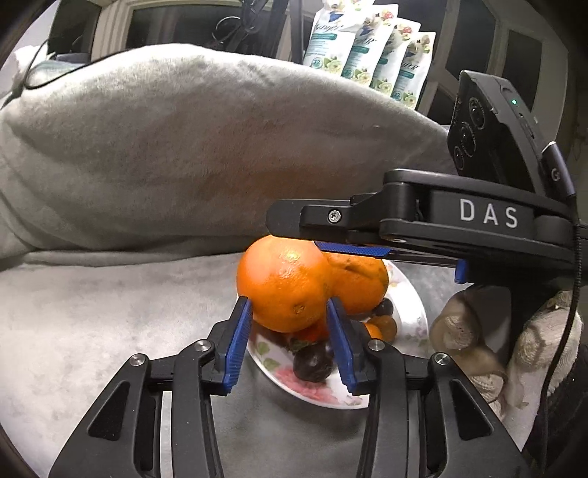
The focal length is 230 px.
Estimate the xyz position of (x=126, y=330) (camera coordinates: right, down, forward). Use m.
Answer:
(-0.138, 0.073, 0.145)

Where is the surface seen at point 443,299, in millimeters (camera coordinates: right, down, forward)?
(214, 77, 255)

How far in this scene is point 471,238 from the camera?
0.046m

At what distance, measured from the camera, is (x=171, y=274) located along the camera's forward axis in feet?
0.659

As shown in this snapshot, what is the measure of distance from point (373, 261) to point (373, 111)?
0.480ft

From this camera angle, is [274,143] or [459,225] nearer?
[459,225]

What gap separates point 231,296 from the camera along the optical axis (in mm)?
201

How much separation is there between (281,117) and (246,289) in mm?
131

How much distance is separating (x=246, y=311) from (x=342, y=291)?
0.094 metres

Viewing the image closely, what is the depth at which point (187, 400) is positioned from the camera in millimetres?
49

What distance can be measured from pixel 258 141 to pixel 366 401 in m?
0.208

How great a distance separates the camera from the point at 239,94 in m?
0.134

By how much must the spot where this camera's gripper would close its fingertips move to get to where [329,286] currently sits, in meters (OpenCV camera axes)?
(0.024, -0.009, 0.005)

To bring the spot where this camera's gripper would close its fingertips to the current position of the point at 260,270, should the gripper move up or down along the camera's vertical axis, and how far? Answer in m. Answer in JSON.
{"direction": "up", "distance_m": 0.020}

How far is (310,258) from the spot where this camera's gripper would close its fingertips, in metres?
0.029

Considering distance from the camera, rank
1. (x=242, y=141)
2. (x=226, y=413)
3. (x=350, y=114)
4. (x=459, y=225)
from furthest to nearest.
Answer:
(x=350, y=114)
(x=242, y=141)
(x=226, y=413)
(x=459, y=225)

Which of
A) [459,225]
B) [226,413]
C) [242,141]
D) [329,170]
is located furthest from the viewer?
[329,170]

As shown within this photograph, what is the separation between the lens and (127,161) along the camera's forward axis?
0.129 meters

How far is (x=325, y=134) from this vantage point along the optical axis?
18.3 centimetres

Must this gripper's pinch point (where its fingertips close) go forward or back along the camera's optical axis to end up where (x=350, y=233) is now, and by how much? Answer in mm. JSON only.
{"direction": "back", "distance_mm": 47}

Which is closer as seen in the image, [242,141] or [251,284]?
[251,284]

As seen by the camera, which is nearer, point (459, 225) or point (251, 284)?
point (459, 225)

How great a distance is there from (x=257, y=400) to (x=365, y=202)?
152 millimetres

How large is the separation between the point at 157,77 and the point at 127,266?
181 millimetres

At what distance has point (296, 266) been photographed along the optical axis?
4.94 inches

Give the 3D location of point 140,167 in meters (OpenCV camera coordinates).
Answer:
(-0.113, -0.058, 0.137)

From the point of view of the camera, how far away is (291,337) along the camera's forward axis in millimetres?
160
